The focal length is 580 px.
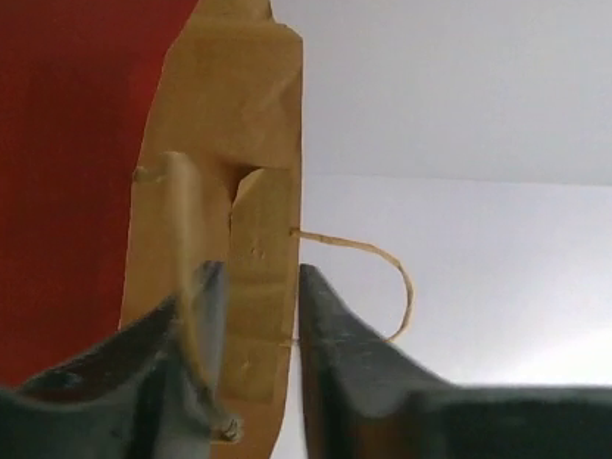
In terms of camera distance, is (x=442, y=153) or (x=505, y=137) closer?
(x=505, y=137)

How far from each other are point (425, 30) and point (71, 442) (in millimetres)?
446

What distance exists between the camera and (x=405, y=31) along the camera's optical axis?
449 mm

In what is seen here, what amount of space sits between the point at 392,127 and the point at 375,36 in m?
0.239

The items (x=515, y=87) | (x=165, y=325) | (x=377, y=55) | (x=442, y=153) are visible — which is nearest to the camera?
(x=165, y=325)

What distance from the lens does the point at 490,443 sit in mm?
34

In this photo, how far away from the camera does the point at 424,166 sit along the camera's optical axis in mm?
855

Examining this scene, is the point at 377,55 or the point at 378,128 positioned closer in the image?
the point at 377,55

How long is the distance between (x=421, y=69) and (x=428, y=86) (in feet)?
0.123

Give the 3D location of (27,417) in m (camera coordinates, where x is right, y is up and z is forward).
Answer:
(-0.021, -0.014, 0.042)

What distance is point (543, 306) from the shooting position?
859 millimetres

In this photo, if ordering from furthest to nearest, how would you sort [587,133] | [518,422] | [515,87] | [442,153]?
[442,153] → [587,133] → [515,87] → [518,422]

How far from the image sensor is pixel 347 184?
3.062 feet

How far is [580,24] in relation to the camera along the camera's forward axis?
16.67 inches

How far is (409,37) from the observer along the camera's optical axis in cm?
46.0

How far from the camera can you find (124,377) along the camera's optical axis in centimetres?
7.9

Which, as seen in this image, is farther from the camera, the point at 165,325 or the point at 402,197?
the point at 402,197

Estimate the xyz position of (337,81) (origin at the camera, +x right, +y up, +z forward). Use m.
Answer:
(0.031, 0.146, 0.563)

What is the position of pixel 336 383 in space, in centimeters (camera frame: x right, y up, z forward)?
(0.4, -2.0, 7.7)

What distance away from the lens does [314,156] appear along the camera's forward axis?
0.848 m

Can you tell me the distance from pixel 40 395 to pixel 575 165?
32.50 inches

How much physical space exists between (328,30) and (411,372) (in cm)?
41.5
